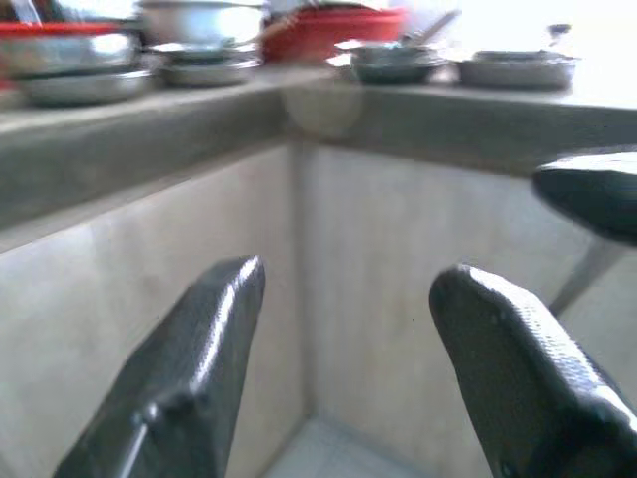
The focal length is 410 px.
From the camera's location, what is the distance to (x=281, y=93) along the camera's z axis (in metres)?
0.577

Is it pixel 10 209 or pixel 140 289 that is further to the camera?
pixel 140 289

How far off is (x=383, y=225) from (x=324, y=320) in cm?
28.3

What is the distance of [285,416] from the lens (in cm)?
83.6

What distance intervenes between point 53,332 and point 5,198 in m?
0.142

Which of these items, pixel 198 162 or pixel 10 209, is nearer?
pixel 10 209

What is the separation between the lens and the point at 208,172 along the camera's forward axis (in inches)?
20.02

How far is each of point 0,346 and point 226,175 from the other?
0.296m

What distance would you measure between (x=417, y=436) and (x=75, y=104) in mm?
865

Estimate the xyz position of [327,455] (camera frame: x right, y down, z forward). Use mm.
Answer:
(12, 496, 921)

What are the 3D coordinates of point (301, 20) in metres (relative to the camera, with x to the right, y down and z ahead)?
(-0.047, -0.482, 0.896)

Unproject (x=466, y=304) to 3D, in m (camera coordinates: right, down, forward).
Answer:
(0.031, 0.014, 0.087)

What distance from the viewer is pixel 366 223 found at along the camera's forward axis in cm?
69.6

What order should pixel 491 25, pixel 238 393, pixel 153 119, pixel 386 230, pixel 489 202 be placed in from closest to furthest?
pixel 238 393, pixel 153 119, pixel 489 202, pixel 386 230, pixel 491 25

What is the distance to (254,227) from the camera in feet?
1.970

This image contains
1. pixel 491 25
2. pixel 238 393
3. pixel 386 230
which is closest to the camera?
pixel 238 393

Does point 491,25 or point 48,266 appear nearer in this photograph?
point 48,266

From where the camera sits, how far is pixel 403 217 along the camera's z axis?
643mm

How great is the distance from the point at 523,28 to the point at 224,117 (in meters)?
0.781

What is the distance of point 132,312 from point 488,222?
0.472 metres

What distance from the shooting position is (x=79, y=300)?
0.420 m

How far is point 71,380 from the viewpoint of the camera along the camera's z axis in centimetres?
43.6

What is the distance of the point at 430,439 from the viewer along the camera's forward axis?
2.799 ft
